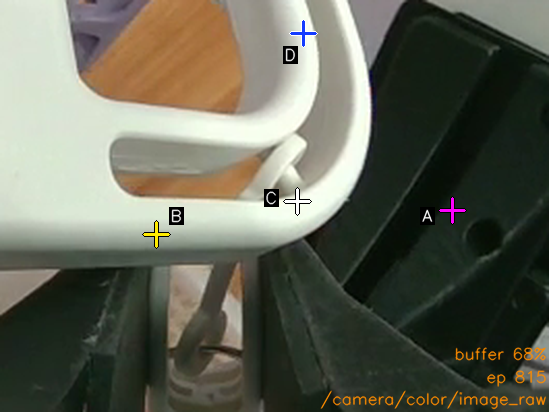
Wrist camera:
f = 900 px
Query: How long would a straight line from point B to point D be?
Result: About 4.4 cm.
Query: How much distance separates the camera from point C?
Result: Around 12.0 cm.
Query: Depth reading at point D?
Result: 13.0 cm or so.
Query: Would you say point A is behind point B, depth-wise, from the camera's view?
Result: yes
